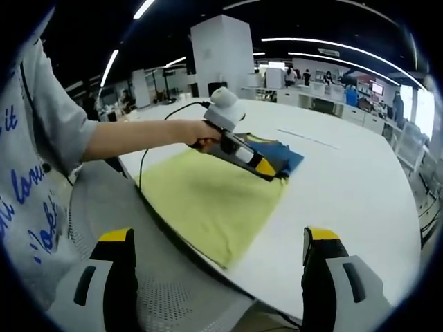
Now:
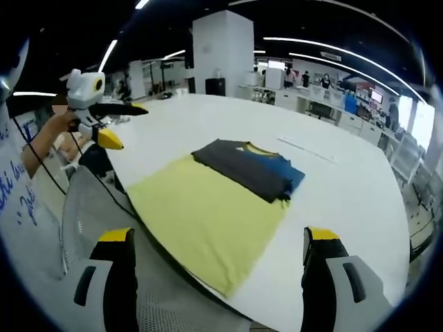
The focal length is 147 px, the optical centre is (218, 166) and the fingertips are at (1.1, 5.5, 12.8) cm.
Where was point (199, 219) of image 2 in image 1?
[202, 197]
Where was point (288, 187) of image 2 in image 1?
[286, 167]
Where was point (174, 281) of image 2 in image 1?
[176, 257]
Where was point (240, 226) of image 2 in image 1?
[240, 202]
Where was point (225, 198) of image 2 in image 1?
[227, 179]
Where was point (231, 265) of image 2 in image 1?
[232, 237]
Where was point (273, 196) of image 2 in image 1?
[272, 176]
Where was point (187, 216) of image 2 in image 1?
[191, 195]
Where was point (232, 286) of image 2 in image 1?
[231, 257]
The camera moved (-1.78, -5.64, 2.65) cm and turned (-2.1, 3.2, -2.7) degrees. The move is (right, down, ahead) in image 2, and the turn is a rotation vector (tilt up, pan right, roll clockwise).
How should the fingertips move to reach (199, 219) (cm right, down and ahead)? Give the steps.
In image 1: (202, 197)
Lens distortion: too large to triangulate
Estimated depth ≈ 29.3 cm
Right of the camera ≈ -4.0 cm
Down from the camera ≈ 11.1 cm
From the fingertips = (right, down, depth) - fingertips = (-4.0, 11.1, 29.3) - (1.1, 5.5, 12.8) = (-5.1, 5.6, 16.5) cm
Between the fingers? no
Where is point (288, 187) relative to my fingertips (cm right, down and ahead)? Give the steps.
In image 1: (286, 167)
Lens distortion: too large to triangulate
Estimated depth ≈ 33.8 cm
Right of the camera ≈ 17.7 cm
Down from the camera ≈ 5.3 cm
From the fingertips = (right, down, depth) - fingertips = (17.7, 5.3, 33.8) - (1.1, 5.5, 12.8) = (16.6, -0.2, 21.0) cm
Between the fingers? no
